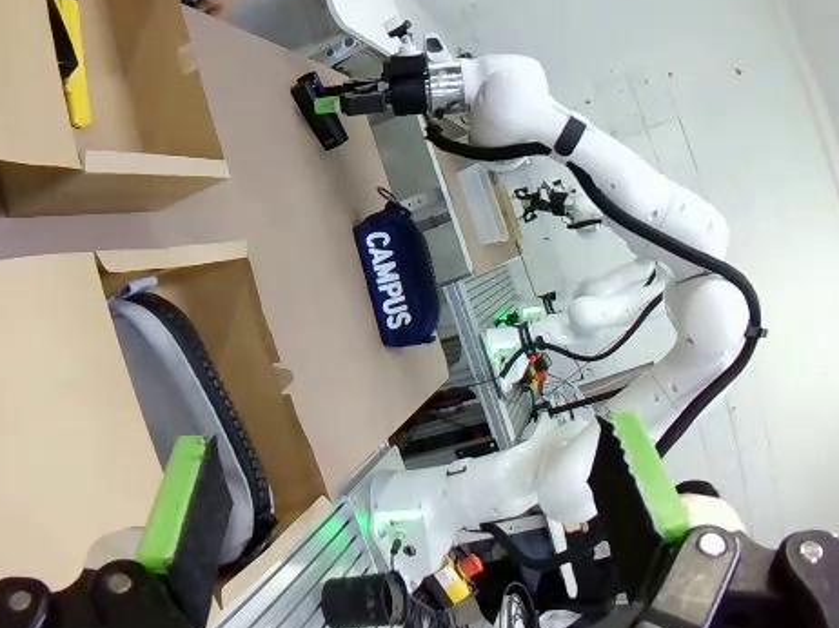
How long would the navy pouch be if I held it up to a ruler (cm)? Answer in JSON. Answer: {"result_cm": 21.1}
The navy pouch is how far from the camera (cm)? Answer in JSON. Answer: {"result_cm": 102.0}
